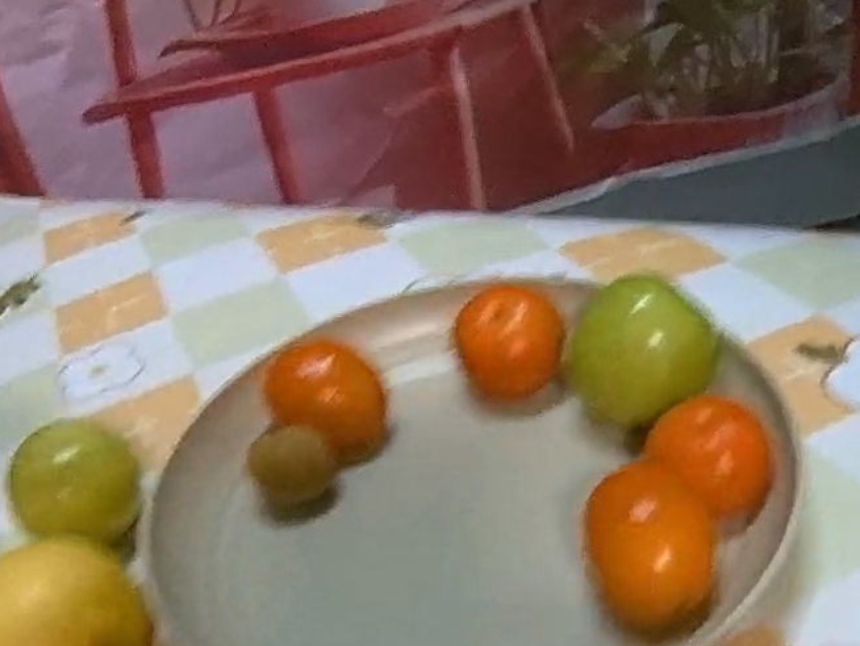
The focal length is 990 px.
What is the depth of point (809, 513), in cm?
28.8
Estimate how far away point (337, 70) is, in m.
0.899
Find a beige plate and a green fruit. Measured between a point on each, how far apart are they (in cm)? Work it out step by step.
Beige plate: at (431, 611), depth ≈ 27.8 cm
Green fruit: at (643, 349), depth ≈ 29.6 cm
Gap across the image ≈ 9.9 cm
Depth gap = 29.6 − 27.8 = 1.8 cm
Distance = √(gap across the image² + depth gap²) = √(9.9² + 1.8²) = 10.1 cm
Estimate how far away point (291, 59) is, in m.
0.878
